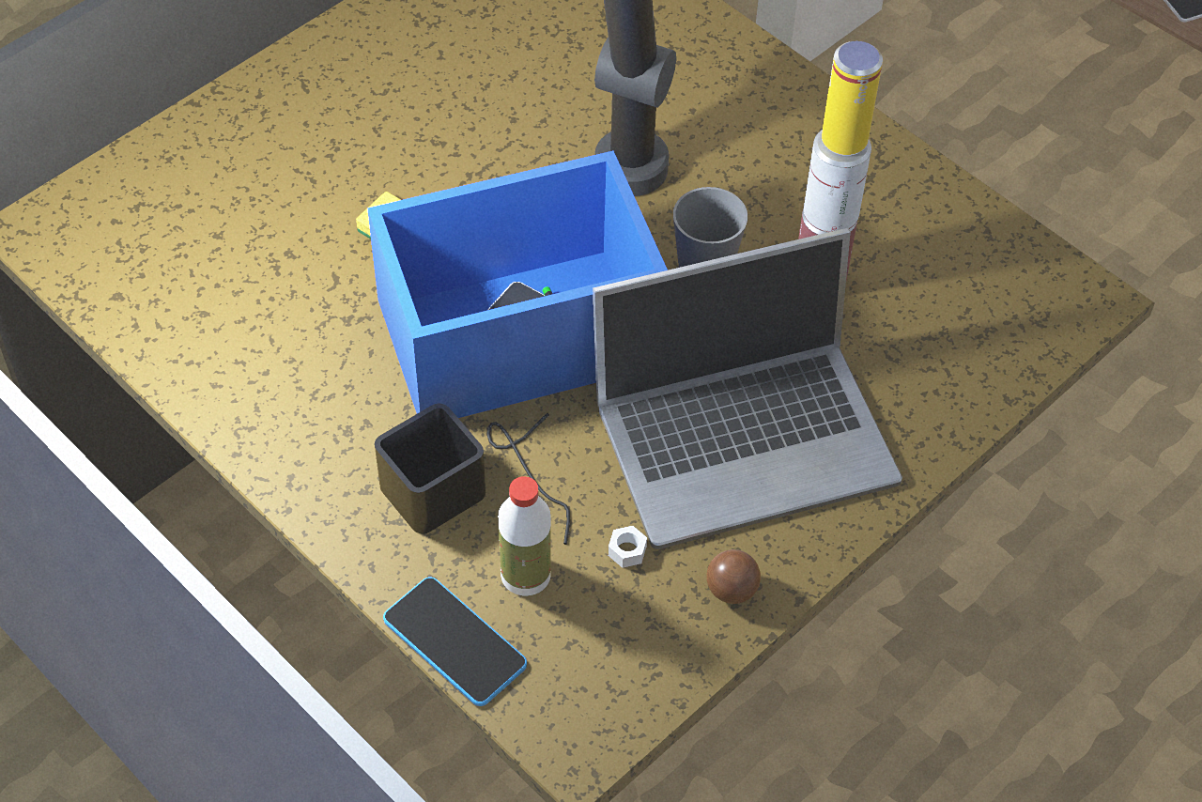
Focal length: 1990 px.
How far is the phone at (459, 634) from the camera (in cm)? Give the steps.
True span ≈ 7.6 cm
Opposite edges: (432, 666), (477, 615)
Span in the image = √((477 - 432)² + (666 - 615)²) = 68 px
Depth = focal length × true span / span in the image = 1990 × 7.6 / 68 = 222.4 cm
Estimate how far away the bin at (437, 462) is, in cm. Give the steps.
True span ≈ 12.2 cm
Opposite edges: (385, 495), (476, 439)
Span in the image = √((476 - 385)² + (495 - 439)²) = 107 px
Depth = focal length × true span / span in the image = 1990 × 12.2 / 107 = 226.9 cm
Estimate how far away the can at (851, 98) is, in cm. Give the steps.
True span ≈ 5.1 cm
Opposite edges: (828, 94), (874, 102)
Span in the image = √((874 - 828)² + (102 - 94)²) = 47 px
Depth = focal length × true span / span in the image = 1990 × 5.1 / 47 = 215.9 cm
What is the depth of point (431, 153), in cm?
258.0
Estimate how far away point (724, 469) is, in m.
2.285
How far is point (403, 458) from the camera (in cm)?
226.8
